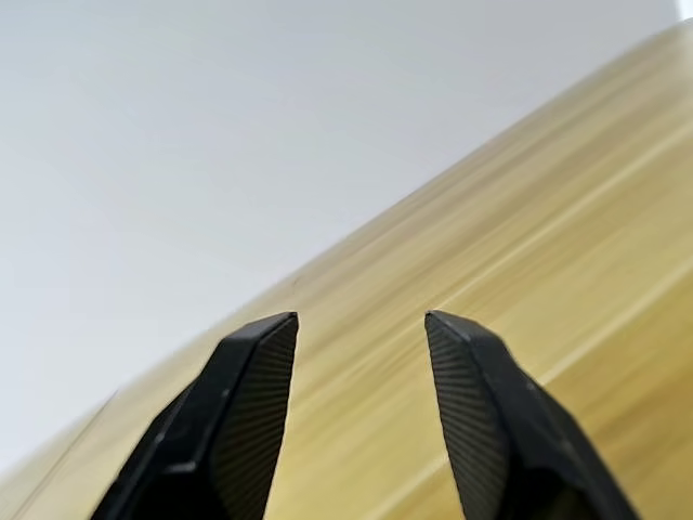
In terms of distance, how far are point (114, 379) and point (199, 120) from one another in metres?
0.417

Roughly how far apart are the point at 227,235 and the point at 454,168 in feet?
1.296

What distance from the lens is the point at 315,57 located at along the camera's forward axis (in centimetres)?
46.9

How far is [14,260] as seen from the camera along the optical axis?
433 mm

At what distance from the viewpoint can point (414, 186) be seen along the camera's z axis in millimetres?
563

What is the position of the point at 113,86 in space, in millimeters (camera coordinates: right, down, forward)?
(-301, -246, 414)

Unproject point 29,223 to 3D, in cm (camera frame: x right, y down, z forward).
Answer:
(-42.1, -7.4, 42.7)

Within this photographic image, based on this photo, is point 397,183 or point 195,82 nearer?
point 195,82

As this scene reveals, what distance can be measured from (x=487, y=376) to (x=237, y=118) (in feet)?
1.666

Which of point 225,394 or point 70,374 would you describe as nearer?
point 225,394

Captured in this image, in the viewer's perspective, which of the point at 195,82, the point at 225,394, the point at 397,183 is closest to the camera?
the point at 225,394

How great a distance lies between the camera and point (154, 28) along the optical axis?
0.408 metres

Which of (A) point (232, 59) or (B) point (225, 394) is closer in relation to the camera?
(B) point (225, 394)

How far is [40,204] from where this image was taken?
1.396ft

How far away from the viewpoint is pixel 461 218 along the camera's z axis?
16.47 inches

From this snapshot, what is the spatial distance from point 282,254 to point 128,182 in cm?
23.0

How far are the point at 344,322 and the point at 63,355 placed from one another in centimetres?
44.8

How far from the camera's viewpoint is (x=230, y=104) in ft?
1.503

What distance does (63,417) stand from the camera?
517 mm

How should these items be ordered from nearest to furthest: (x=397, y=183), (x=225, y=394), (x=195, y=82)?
(x=225, y=394) < (x=195, y=82) < (x=397, y=183)

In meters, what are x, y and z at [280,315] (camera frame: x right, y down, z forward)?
(-0.019, 0.010, 0.092)

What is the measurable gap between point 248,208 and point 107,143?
19.1cm

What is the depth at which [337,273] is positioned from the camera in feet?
1.616
